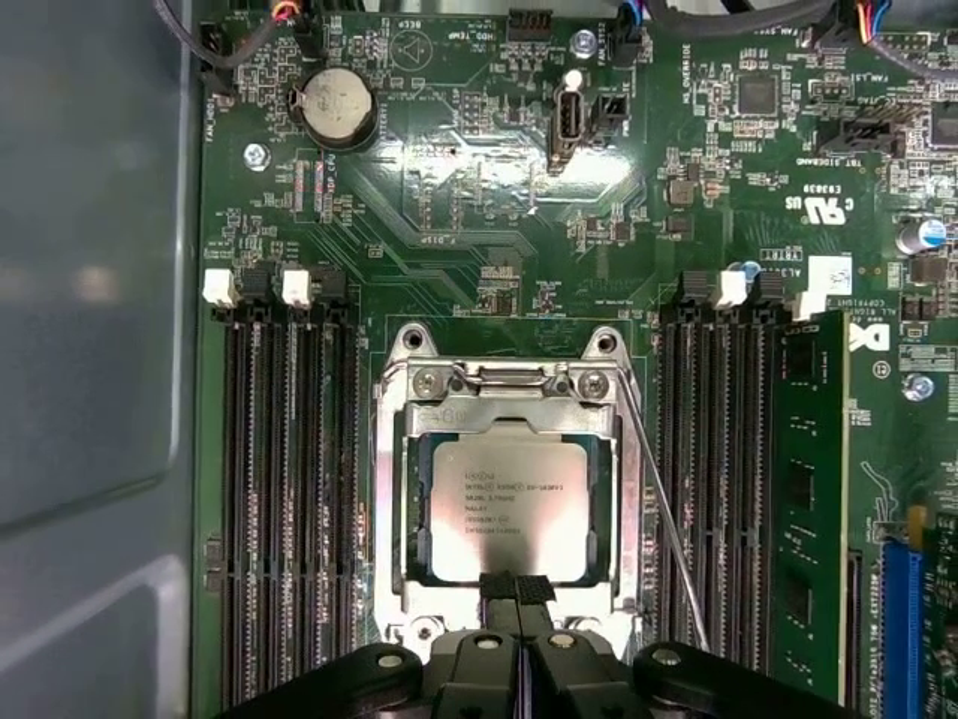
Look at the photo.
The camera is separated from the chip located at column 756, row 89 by 17.3 cm.
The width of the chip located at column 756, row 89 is 1.2 cm.
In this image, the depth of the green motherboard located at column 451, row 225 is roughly 17.1 cm.
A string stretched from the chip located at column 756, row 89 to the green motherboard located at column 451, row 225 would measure 9.9 cm.
